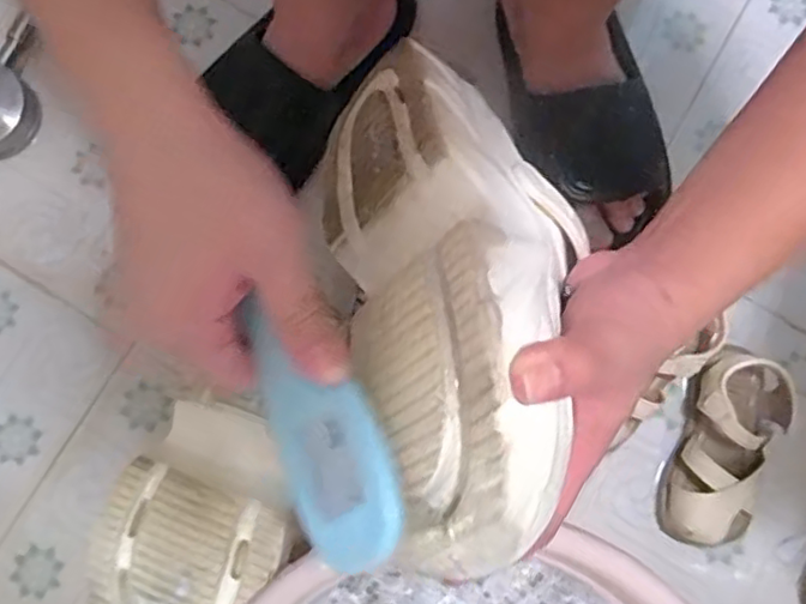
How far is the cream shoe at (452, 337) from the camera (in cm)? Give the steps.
Edges: (407, 38), (520, 557)
Real size across the line of sight ~ 24.6 cm
Size in the image = sqrt((520 - 407)**2 + (557 - 38)**2) = 531 px
Focal length ~ 710 px
Depth = focal length * real size / size in the image = 710 * 24.6 / 531 = 32.9 cm
